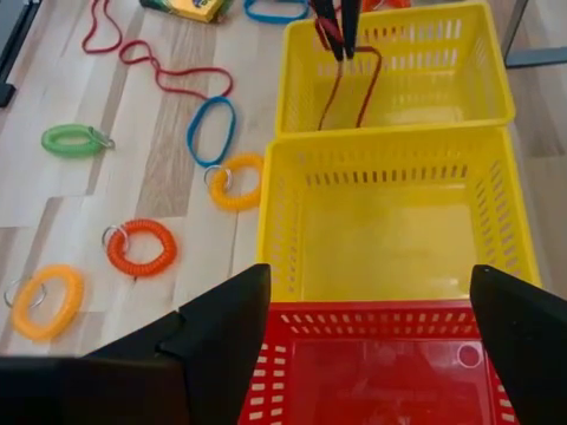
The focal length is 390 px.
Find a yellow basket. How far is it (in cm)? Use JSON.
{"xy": [393, 208], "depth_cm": 28.4}
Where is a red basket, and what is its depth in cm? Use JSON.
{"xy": [370, 364], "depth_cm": 24.1}
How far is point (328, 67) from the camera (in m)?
0.327
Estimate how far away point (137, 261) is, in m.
0.297
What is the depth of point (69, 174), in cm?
34.2
